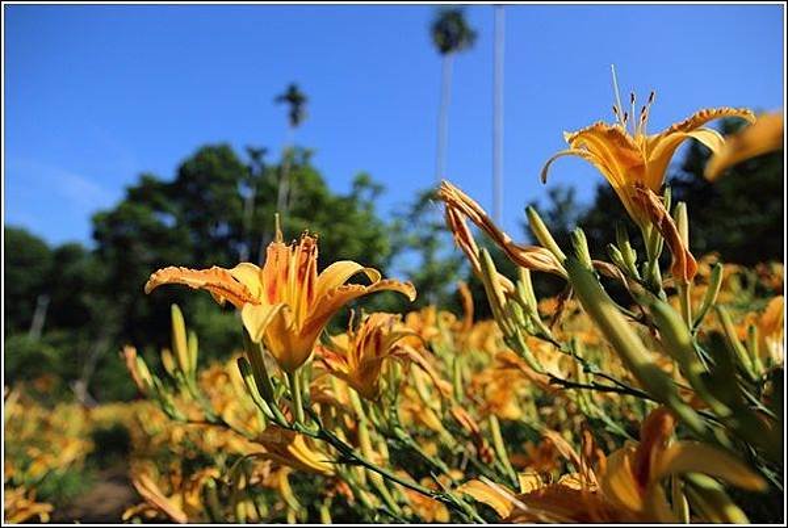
Tip to tip, the orange daylily flower at <284, 296> measures about 12 cm.
